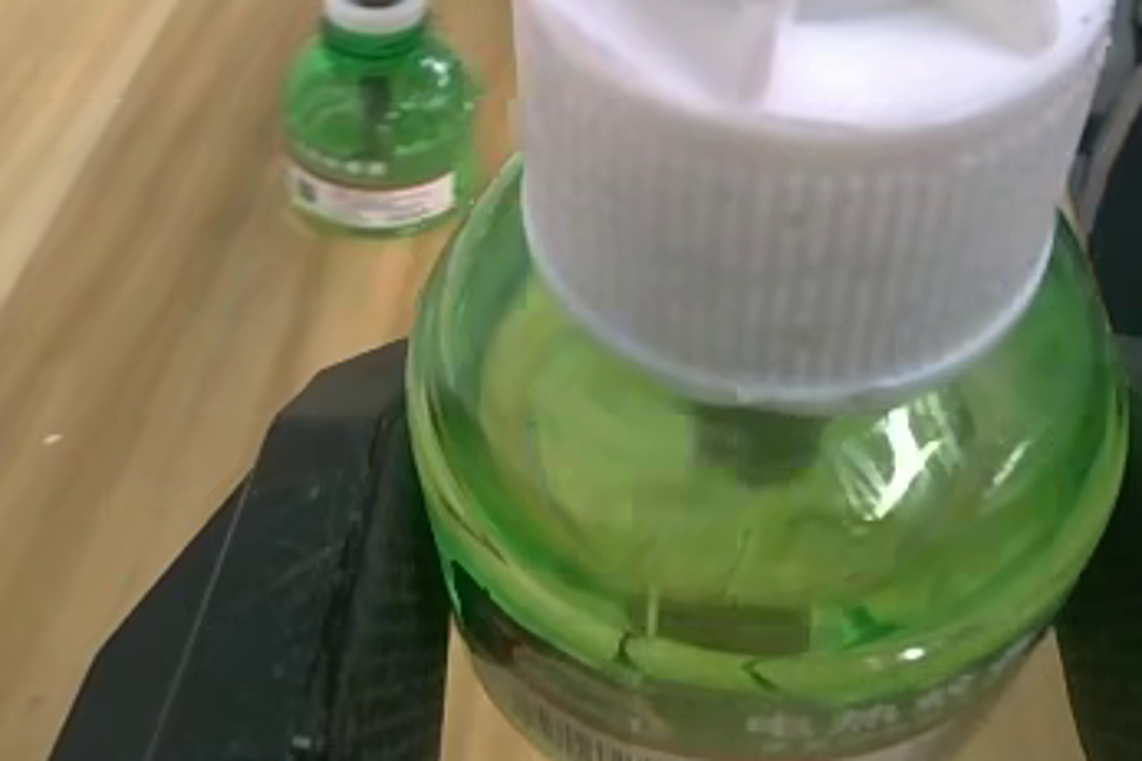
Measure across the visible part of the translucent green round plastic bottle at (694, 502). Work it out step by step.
Physical span ≈ 3.7 cm
Endpoints: (424, 470), (1090, 550)
Span in pixels = √((1090 − 424)² + (550 − 470)²) = 671 px
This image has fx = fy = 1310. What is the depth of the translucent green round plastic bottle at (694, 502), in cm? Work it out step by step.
Distance = focal length × physical span / span in pixels = 1310 × 3.7 / 671 = 7.2 cm
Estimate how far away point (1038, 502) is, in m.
0.069
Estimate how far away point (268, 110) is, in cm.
31.7
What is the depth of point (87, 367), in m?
0.250
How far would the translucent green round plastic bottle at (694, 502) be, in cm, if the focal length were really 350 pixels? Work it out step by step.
Distance = focal length × physical span / span in pixels = 350 × 3.7 / 671 = 1.9 cm
